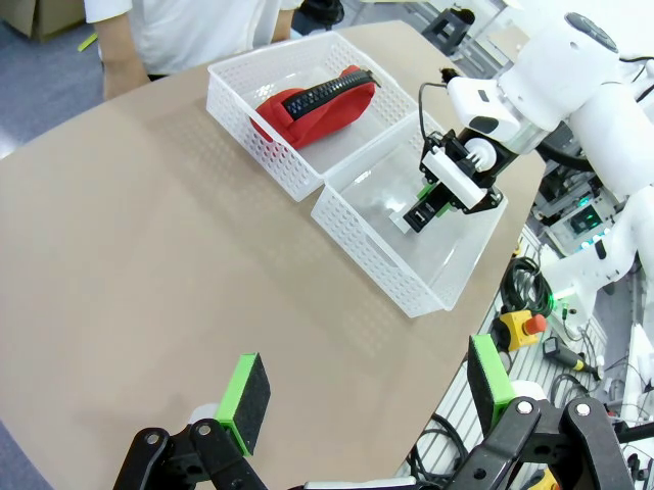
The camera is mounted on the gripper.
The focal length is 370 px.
Question: depth check: the red pouch near (315, 102) vs point (134, 474), which is farther
1. point (134, 474)
2. the red pouch near (315, 102)
Answer: 2

Question: depth check: point (280, 125) vs point (635, 299), which is farther
1. point (280, 125)
2. point (635, 299)
Answer: 2

Question: depth check: point (348, 197) vs point (219, 201), which is farther
1. point (219, 201)
2. point (348, 197)
Answer: 2

Question: From this vantage point, how far off is point (267, 294)?
1. 61 cm
2. 41 cm
3. 90 cm
Answer: 2

Question: I'd like the distance from the camera to point (369, 321).
1. 71 cm
2. 45 cm
Answer: 2

